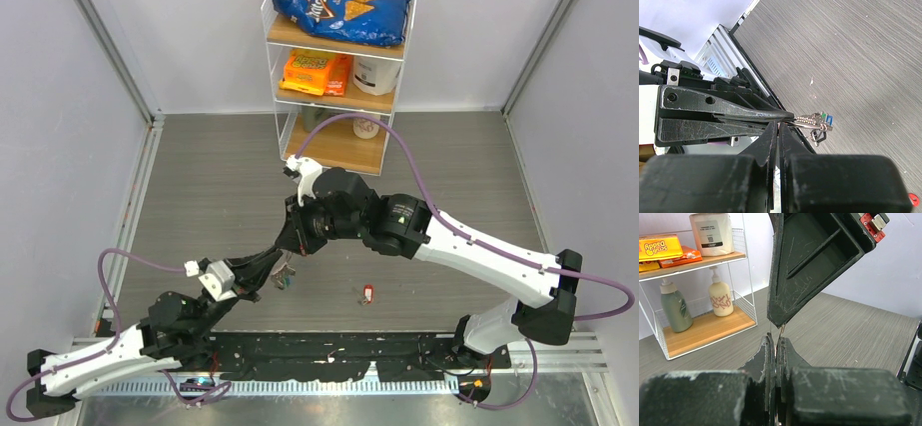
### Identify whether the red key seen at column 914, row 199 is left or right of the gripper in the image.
right

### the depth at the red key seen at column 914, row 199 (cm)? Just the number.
3.0

